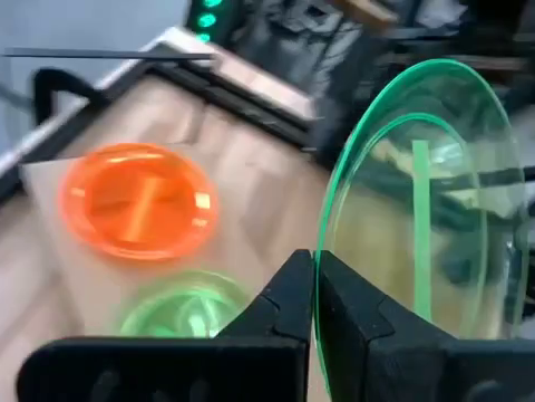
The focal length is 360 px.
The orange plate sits 40.9 cm from the camera.
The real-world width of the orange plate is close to 16.2 cm.
